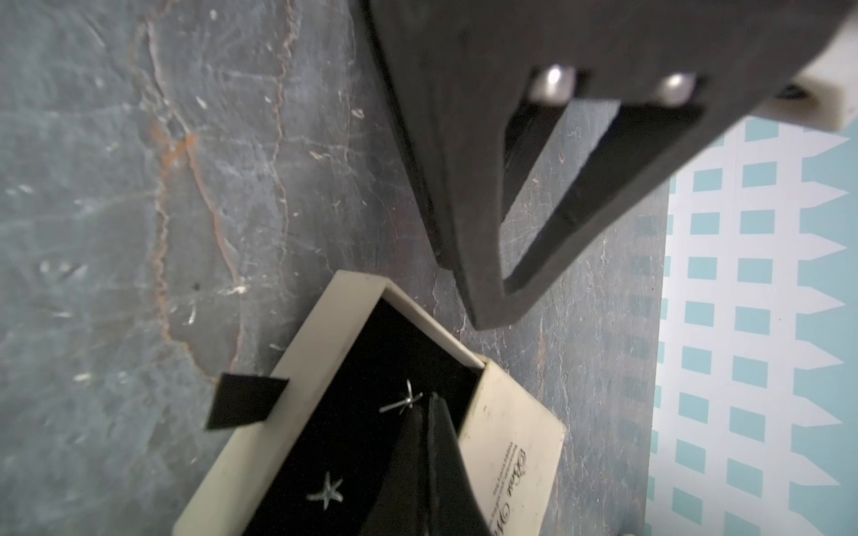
**Which way should the end effector shift to line up with the box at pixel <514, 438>, left or right?
1: right 2: left**
1

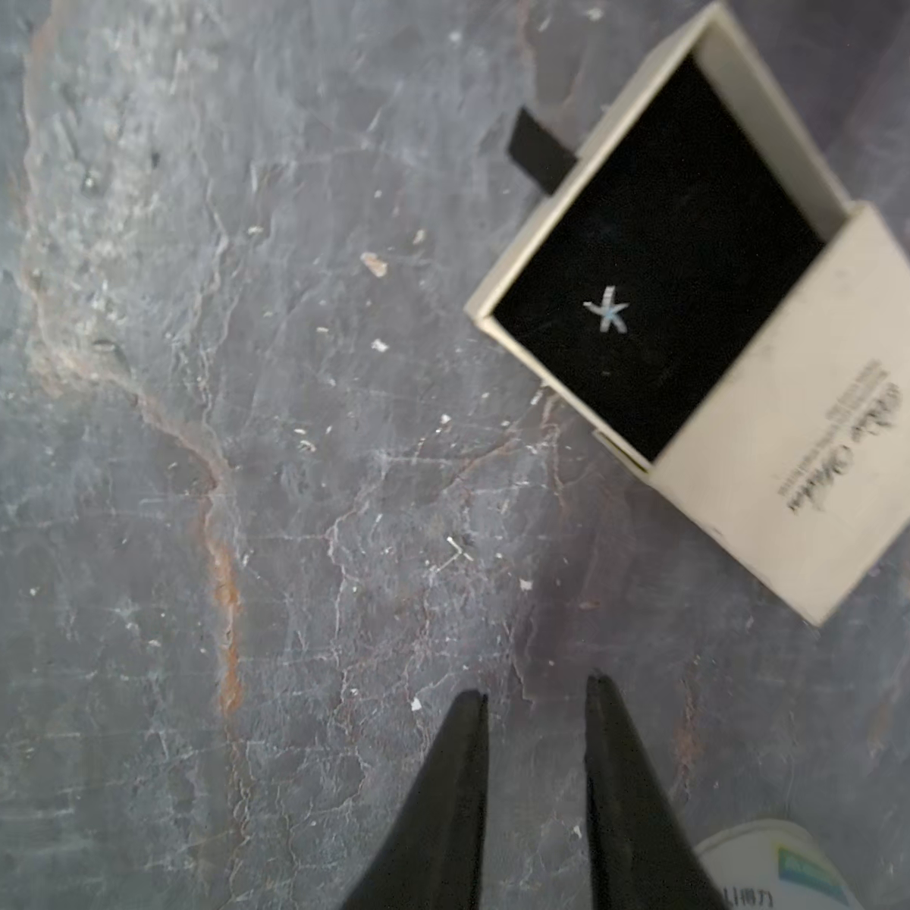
**Which way should the end effector shift to line up with the box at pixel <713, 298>, left or right?
1: left 2: right**
2

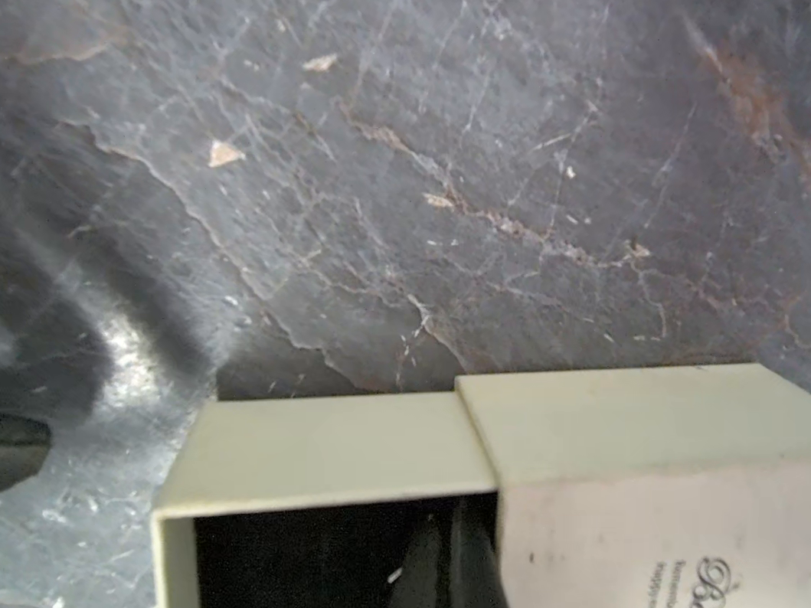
**Which way should the end effector shift to line up with the box at pixel <691, 491>, left or right?
1: right 2: left**
1

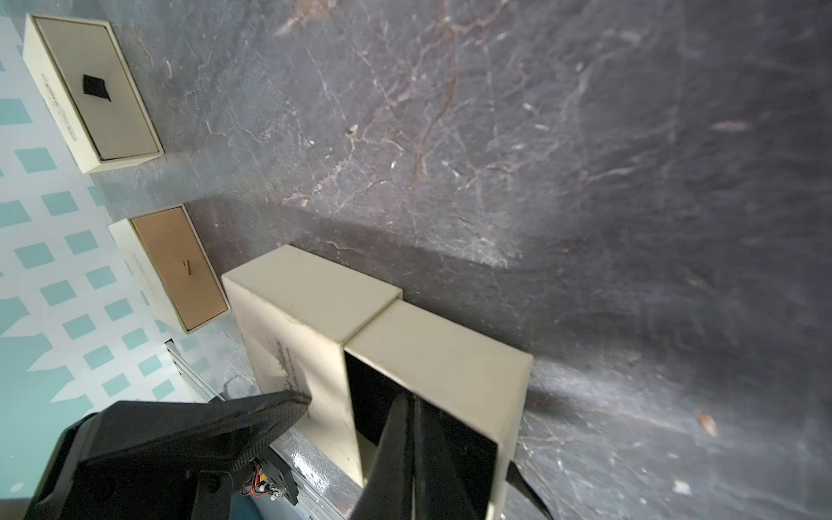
**Which way should the end effector shift to line up with the beige drawer-style jewelry box at pixel <73, 56>, left or right?
1: right 2: left**
2

